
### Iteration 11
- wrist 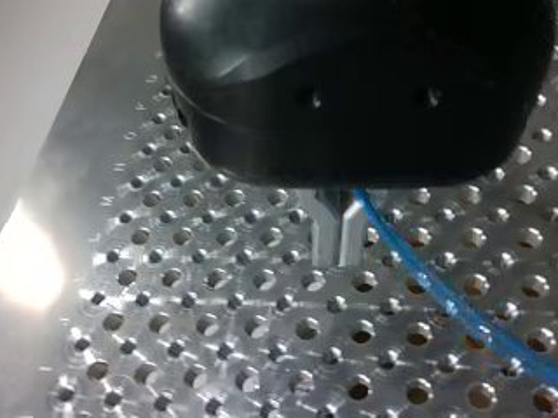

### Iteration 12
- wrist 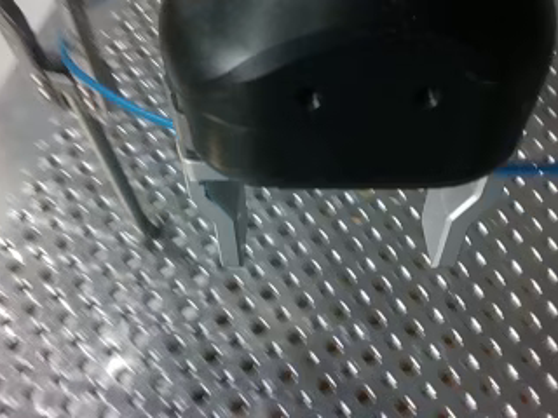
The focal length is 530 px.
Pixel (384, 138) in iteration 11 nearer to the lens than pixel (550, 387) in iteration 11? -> Yes

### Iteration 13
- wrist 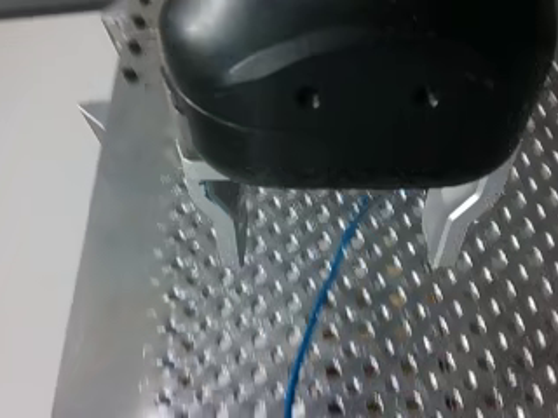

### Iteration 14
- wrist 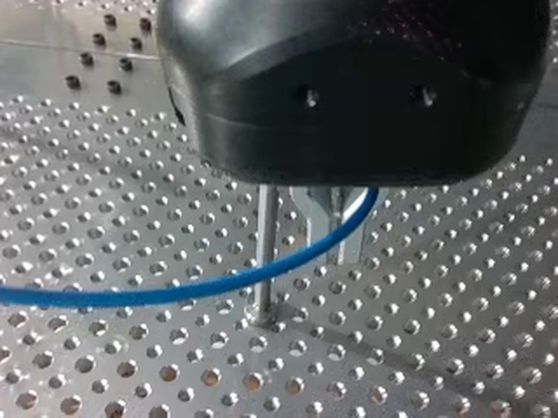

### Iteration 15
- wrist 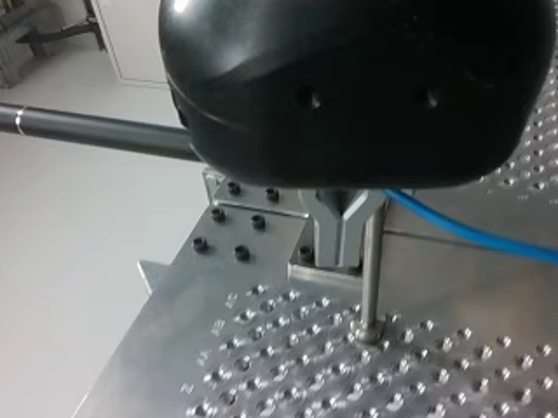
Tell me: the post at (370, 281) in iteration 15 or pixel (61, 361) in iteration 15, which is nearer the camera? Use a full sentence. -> Of pixel (61, 361) in iteration 15 and the post at (370, 281) in iteration 15, the one nearer the lens is the post at (370, 281) in iteration 15.
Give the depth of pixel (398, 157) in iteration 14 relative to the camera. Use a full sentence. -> Judging by eye, pixel (398, 157) in iteration 14 is 92 mm from the camera.
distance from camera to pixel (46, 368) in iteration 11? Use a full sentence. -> Pixel (46, 368) in iteration 11 lies at roughly 212 mm from the camera.
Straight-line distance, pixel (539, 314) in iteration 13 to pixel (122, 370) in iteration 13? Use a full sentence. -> The distance from pixel (539, 314) in iteration 13 to pixel (122, 370) in iteration 13 is 230 mm.
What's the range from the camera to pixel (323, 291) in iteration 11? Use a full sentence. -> Pixel (323, 291) in iteration 11 has a depth from the camera of 204 mm.
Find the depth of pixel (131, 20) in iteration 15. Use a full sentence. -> Judging by eye, pixel (131, 20) in iteration 15 is 1739 mm from the camera.
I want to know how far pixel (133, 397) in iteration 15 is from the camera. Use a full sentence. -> The distance between the lens and pixel (133, 397) in iteration 15 is 274 mm.
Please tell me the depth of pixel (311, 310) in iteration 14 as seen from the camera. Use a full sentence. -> Measured from the camera, pixel (311, 310) in iteration 14 is 285 mm away.
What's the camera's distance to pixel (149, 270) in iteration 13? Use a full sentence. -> The estimated depth of pixel (149, 270) in iteration 13 from the camera is 322 mm.
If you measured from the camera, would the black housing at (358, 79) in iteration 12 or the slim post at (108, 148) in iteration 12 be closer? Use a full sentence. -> The black housing at (358, 79) in iteration 12 and the slim post at (108, 148) in iteration 12 differ in depth, and the closer of them is the black housing.
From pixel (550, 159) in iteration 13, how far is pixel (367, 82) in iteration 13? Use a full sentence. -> The distance separating pixel (550, 159) in iteration 13 and pixel (367, 82) in iteration 13 is roughly 299 mm.
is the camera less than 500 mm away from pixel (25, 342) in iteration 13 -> Yes
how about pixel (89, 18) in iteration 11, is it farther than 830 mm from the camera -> No
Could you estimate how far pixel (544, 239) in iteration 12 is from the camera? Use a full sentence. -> Seen from the camera, pixel (544, 239) in iteration 12 lies at a depth of 307 mm.
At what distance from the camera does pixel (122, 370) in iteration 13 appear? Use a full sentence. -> From where the picture was taken, pixel (122, 370) in iteration 13 is about 293 mm away.
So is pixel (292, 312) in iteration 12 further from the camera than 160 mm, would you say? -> Yes
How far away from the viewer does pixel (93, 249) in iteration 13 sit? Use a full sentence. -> From the lens, pixel (93, 249) in iteration 13 is about 336 mm away.
